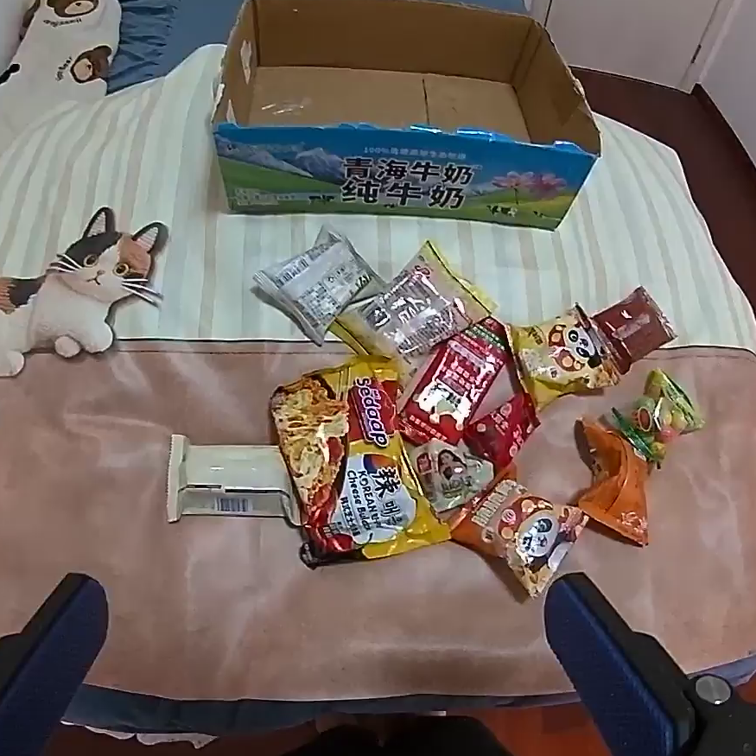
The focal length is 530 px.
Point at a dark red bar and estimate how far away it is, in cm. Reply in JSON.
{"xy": [632, 326], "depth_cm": 45.9}
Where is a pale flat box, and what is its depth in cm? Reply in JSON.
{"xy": [222, 485], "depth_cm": 42.1}
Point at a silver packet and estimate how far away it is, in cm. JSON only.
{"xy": [315, 283], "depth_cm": 43.9}
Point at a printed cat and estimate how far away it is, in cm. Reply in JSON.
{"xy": [44, 304], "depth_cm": 43.7}
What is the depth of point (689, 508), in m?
0.41
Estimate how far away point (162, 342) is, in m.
0.45
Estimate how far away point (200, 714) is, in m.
0.38
